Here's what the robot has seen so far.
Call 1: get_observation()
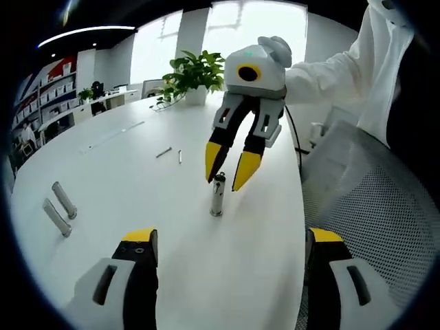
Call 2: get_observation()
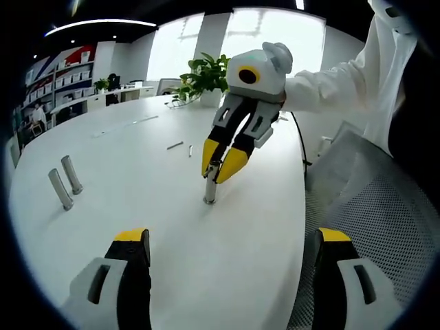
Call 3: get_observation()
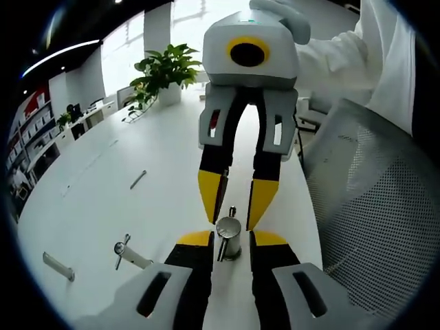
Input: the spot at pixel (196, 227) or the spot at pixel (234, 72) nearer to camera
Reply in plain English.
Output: Between the spot at pixel (196, 227) and the spot at pixel (234, 72), the one more in the foreground is the spot at pixel (234, 72).
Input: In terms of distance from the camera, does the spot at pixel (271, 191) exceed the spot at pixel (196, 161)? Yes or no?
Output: No.
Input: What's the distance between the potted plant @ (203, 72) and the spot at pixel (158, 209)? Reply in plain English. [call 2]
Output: The estimated distance from the spot at pixel (158, 209) to the potted plant @ (203, 72) is 83.4 centimetres.
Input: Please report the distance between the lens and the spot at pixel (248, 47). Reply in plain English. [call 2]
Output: The estimated depth of the spot at pixel (248, 47) from the camera is 188.9 centimetres.
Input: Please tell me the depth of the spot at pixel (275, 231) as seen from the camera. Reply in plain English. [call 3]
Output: The depth of the spot at pixel (275, 231) is 16.8 centimetres.
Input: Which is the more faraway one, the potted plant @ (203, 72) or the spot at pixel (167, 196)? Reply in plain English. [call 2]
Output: Of the potted plant @ (203, 72) and the spot at pixel (167, 196), the more remote from the camera is the potted plant @ (203, 72).
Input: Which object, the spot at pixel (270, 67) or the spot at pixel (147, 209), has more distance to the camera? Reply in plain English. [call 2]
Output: Out of the spot at pixel (270, 67) and the spot at pixel (147, 209), the one further from the camera is the spot at pixel (147, 209).
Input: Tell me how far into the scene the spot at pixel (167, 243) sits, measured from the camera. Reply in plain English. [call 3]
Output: The spot at pixel (167, 243) is at a depth of 15.4 centimetres.
